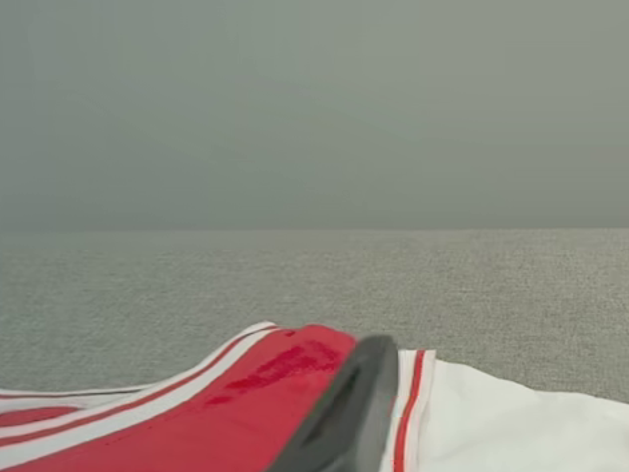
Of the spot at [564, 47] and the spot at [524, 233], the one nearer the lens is the spot at [524, 233].
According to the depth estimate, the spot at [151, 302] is 38 centimeters from the camera.
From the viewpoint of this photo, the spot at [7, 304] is 41 centimeters away.
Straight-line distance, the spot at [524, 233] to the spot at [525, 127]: 19 centimeters.
